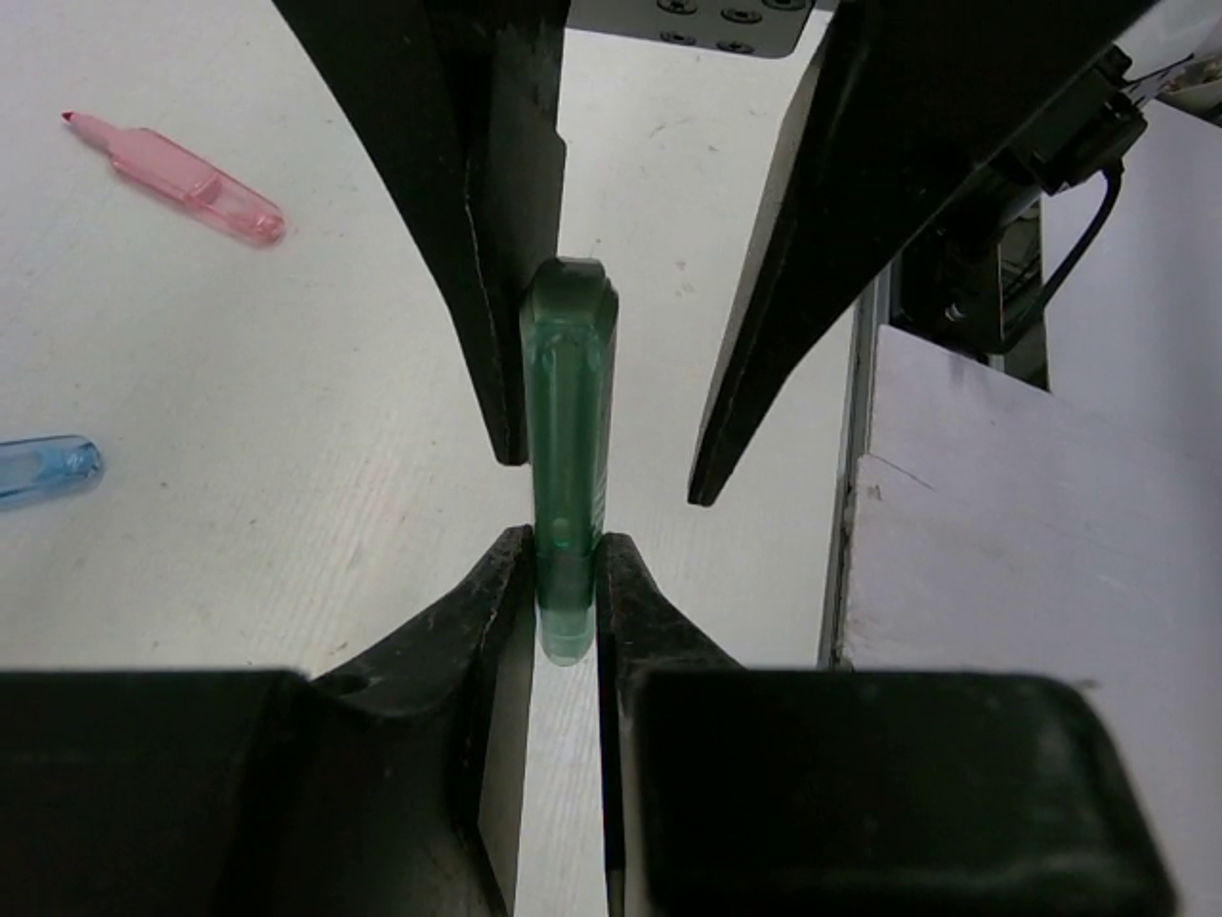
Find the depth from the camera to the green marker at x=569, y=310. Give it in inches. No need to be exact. The z-distance from the camera to the green marker at x=569, y=310 is 4in.
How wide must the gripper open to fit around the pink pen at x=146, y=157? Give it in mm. The real-world width of the pink pen at x=146, y=157 is close to 25mm.
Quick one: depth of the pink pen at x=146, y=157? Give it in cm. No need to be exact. The pink pen at x=146, y=157 is at a depth of 35cm.
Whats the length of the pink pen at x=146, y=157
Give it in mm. The object referred to as the pink pen at x=146, y=157 is roughly 116mm long.
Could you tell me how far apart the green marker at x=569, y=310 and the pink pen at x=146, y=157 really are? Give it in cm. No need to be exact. Going straight from the green marker at x=569, y=310 to the pink pen at x=146, y=157 covers 35cm.
